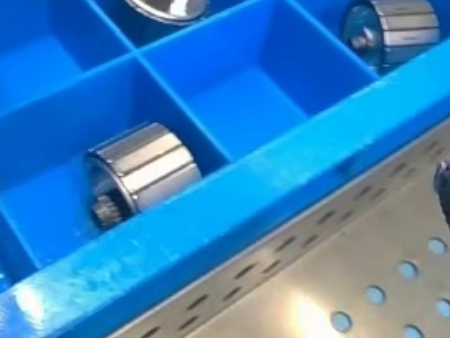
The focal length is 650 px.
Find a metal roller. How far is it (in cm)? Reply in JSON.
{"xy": [141, 168], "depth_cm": 17.5}
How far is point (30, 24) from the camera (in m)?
0.232
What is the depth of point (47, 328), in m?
0.123
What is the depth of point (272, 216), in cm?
15.7
